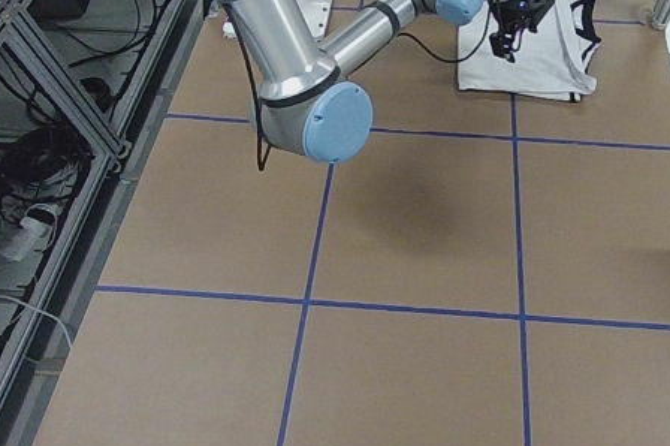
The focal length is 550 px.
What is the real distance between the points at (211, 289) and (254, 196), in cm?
20.6
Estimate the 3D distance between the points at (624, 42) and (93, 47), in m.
2.201
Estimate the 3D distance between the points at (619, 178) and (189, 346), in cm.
90.9
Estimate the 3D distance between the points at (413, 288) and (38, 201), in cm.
158.7
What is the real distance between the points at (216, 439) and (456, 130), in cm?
74.8
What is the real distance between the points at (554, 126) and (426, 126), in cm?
29.0
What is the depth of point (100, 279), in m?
1.039
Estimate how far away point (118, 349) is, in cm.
97.6
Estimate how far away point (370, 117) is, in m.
0.799
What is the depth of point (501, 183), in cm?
116.8
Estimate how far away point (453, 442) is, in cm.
89.0
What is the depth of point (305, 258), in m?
1.076
